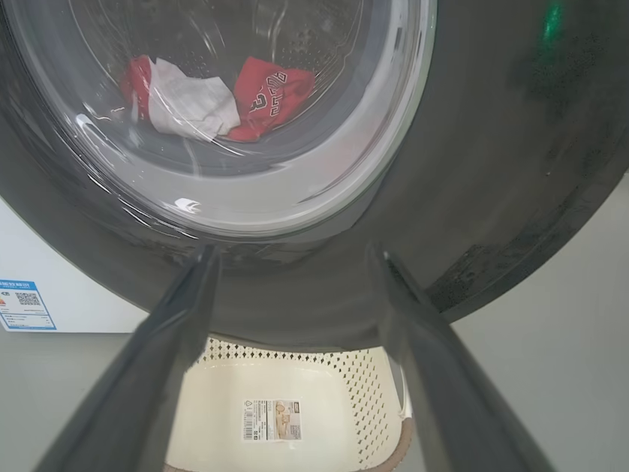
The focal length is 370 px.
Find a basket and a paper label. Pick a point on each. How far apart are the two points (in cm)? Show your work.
Basket: pixel (347, 433), depth ~ 51.0 cm
Paper label: pixel (271, 416), depth ~ 51.9 cm
Gap in the image plane ~ 10.9 cm
Depth gap = 51.9 - 51.0 = 0.9 cm
Total distance = sqrt(gap in the image plane**2 + depth gap**2) = sqrt(10.9**2 + 0.9**2) = 10.9 cm
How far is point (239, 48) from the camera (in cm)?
41.4
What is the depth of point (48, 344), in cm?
55.3
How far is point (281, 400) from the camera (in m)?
0.54
